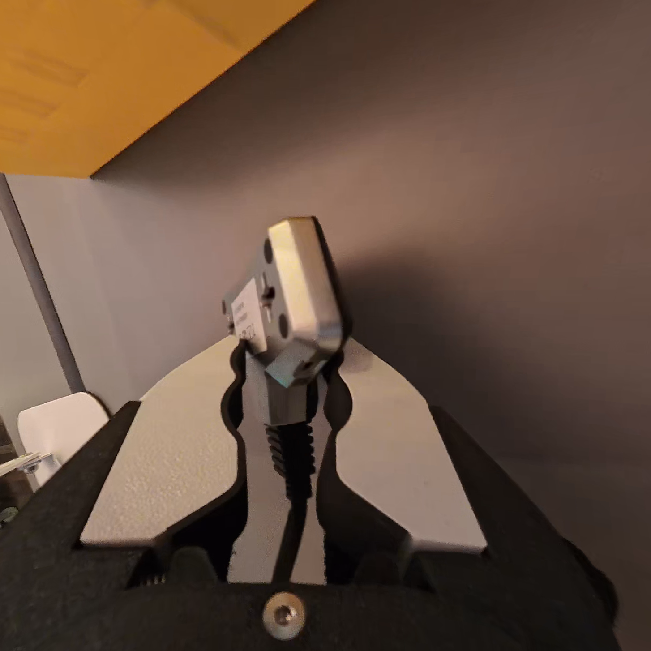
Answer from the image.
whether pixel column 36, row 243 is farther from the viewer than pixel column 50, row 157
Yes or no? yes
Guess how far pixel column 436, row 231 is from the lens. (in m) 0.145
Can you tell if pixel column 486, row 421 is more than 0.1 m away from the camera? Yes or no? yes
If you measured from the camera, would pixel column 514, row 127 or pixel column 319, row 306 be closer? pixel column 319, row 306
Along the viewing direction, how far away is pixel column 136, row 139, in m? 0.196
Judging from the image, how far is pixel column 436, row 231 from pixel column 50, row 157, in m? 0.190
